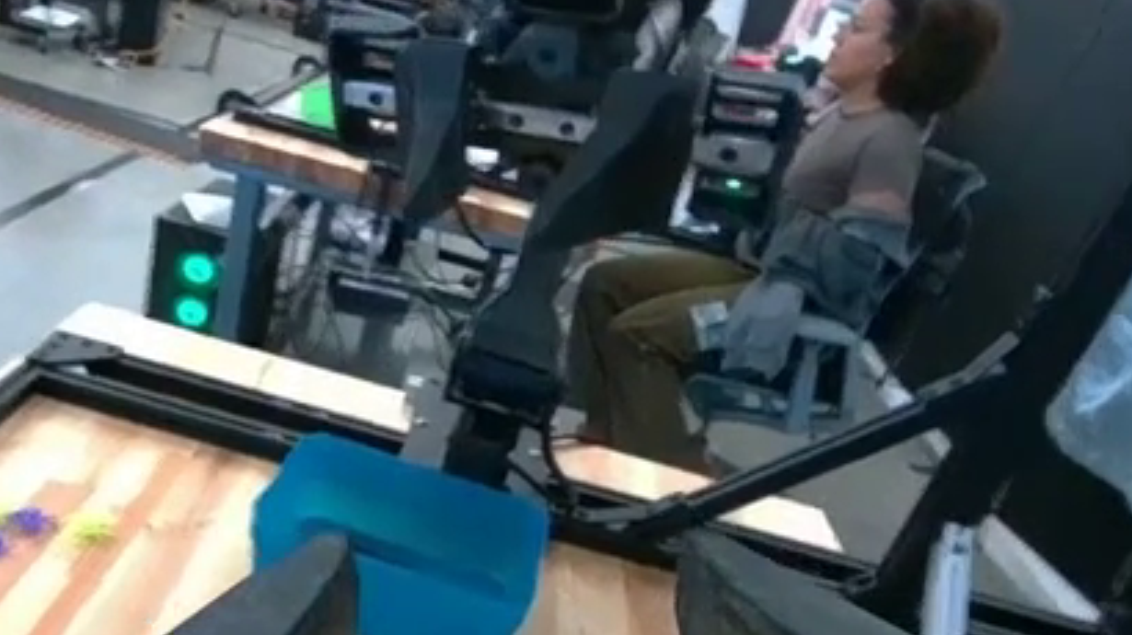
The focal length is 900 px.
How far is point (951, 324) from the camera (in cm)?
323.7
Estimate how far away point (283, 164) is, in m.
1.65
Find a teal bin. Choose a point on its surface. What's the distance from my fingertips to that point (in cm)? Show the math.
Where the fingertips would meet: at (527, 578), depth ≈ 11.0 cm
Teal bin: at (448, 536), depth ≈ 64.4 cm
Forward = object depth − fingertip depth = 64.4 − 11.0 = 53.4 cm
Right of the fingertips ≈ -0.7 cm
Down from the fingertips ≈ 6.4 cm
Distance = √(forward² + right² + down²) = √(53.4² + (-0.7)² + 6.4²) = 53.8 cm
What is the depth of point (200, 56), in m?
5.39
